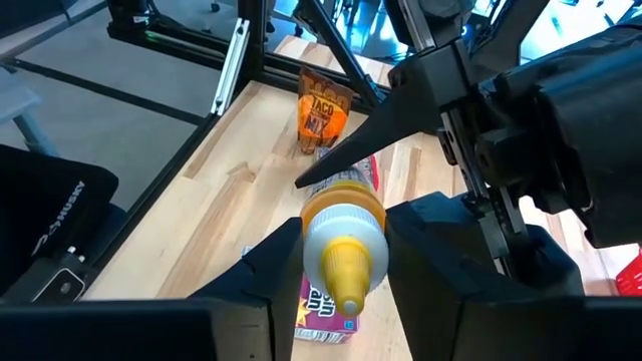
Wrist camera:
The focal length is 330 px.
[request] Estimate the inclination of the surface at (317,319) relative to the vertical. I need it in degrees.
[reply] 88
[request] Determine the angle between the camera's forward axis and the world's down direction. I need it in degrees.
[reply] 40
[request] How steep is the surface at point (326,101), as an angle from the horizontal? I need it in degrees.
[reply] 87
